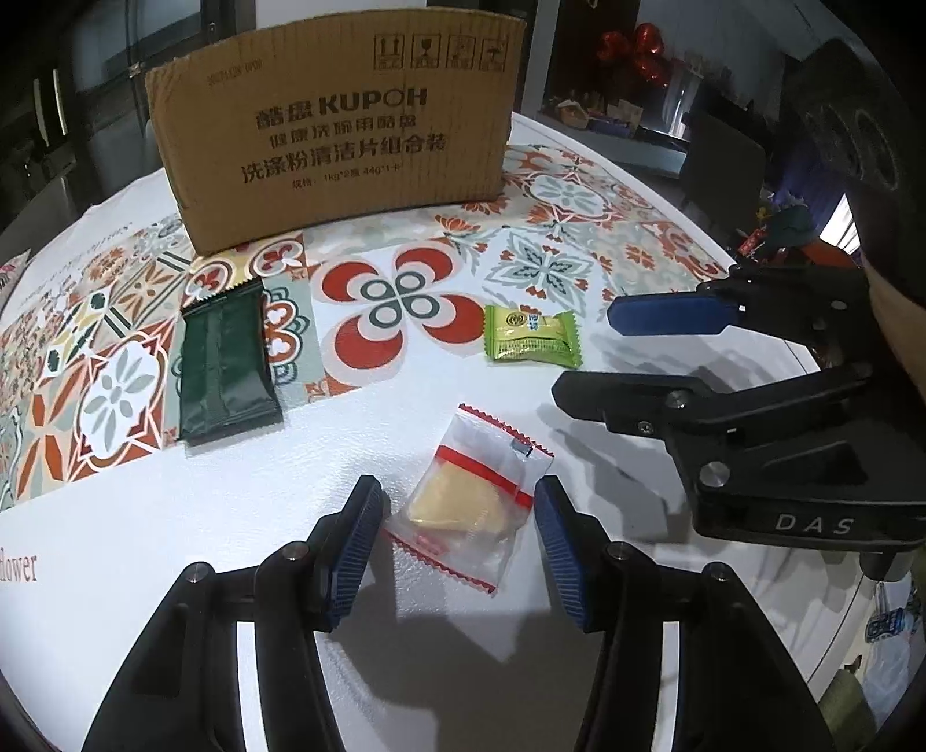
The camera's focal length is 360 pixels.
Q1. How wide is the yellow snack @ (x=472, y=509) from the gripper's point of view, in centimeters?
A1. 4.1 cm.

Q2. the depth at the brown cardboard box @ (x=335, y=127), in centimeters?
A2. 15.9 cm.

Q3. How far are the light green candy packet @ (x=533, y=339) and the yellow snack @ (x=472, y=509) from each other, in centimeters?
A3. 8.1 cm.

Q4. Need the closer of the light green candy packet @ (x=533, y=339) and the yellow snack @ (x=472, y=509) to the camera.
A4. The yellow snack.

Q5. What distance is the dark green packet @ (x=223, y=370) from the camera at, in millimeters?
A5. 138 mm.

